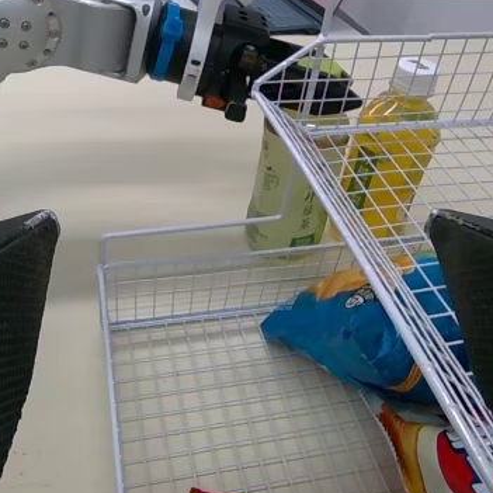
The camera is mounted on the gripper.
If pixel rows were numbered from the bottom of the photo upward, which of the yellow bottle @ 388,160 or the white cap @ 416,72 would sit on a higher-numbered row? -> the white cap
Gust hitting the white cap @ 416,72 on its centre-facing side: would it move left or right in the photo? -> right
